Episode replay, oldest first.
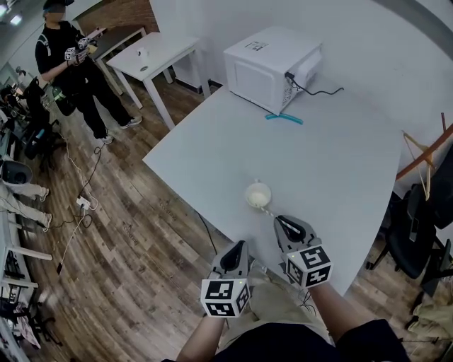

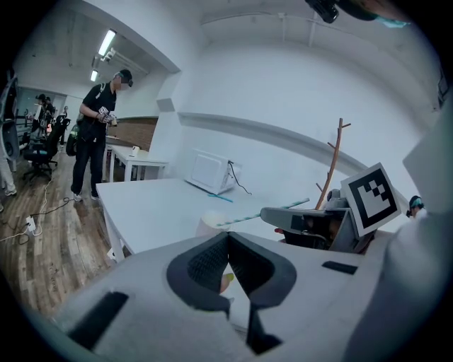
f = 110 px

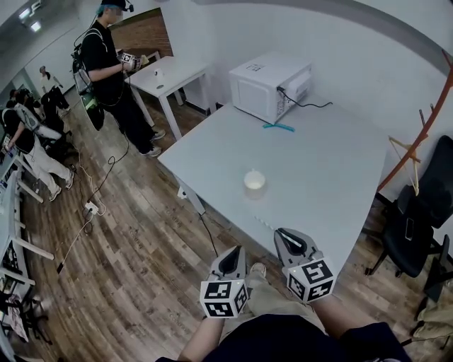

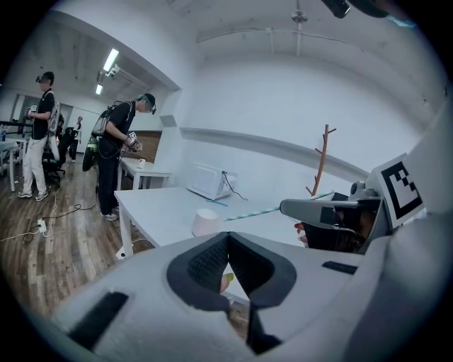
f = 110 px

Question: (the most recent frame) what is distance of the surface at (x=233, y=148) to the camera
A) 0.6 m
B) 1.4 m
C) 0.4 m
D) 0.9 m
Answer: B)

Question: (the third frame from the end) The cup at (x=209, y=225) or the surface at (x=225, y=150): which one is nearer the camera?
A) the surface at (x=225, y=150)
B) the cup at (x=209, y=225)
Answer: B)

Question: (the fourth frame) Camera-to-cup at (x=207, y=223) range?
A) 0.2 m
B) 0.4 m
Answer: B)

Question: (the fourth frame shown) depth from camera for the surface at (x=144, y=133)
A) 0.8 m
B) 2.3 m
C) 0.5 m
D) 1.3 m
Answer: B)

